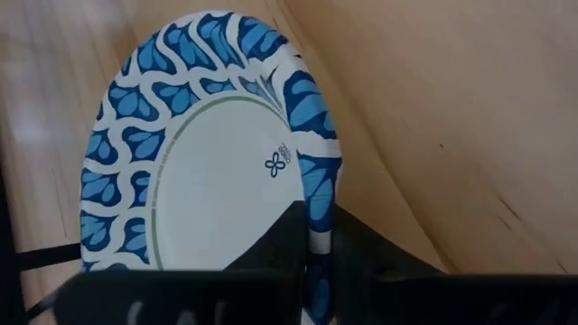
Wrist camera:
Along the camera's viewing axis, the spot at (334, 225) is 0.085 m out.
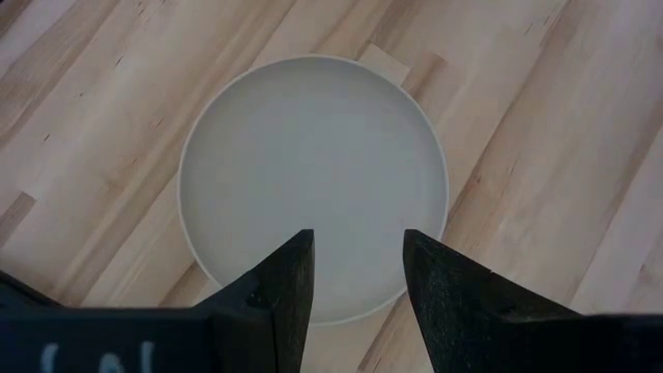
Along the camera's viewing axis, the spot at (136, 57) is 0.262 m out.
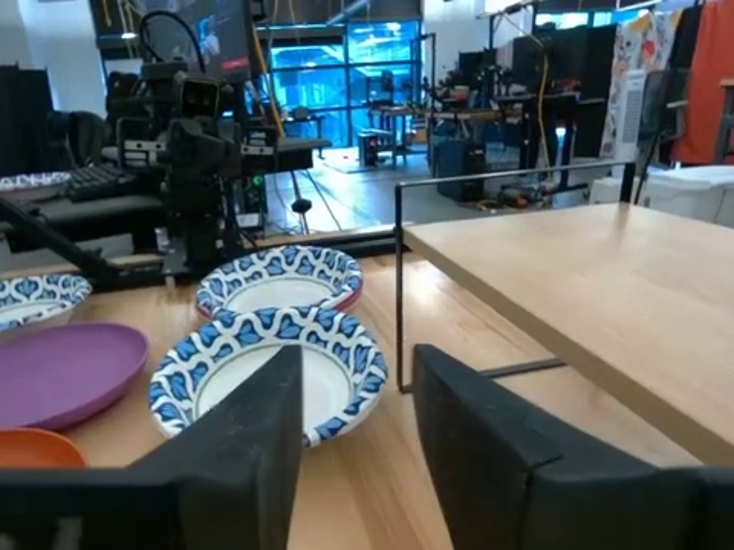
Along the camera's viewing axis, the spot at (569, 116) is 4.686 m out.
